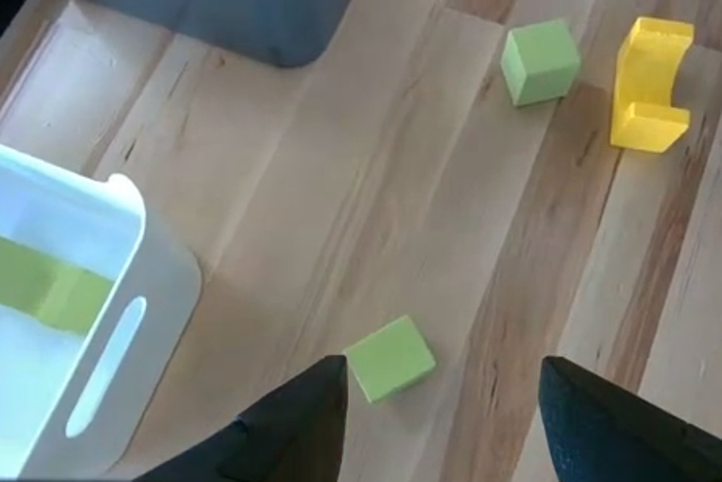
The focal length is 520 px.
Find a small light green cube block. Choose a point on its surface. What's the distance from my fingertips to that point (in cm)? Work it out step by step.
Where the fingertips would meet: at (453, 383), depth ≈ 11.0 cm
Small light green cube block: at (541, 61), depth ≈ 26.8 cm
Ahead = object depth − fingertip depth = 26.8 − 11.0 = 15.8 cm
Right of the fingertips ≈ 6.1 cm
Down from the fingertips ≈ -13.8 cm
Straight-line distance = √(ahead² + right² + down²) = √(15.8² + 6.1² + (-13.8)²) = 21.8 cm
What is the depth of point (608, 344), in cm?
26.4
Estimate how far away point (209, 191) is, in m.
0.284
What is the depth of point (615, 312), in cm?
26.8
